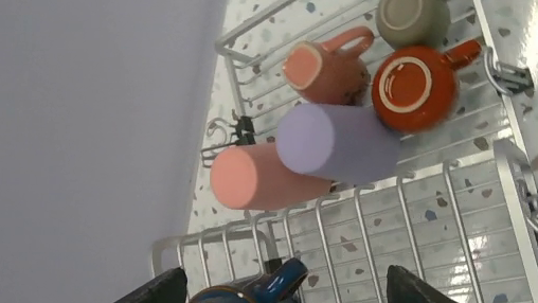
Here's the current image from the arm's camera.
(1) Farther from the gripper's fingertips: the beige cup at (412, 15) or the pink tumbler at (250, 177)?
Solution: The beige cup.
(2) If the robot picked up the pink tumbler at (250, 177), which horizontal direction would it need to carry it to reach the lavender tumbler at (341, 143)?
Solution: Right.
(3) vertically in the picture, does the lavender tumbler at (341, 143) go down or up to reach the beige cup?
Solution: Up.
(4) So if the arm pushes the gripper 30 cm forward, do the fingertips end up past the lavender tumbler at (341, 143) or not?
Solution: Yes.
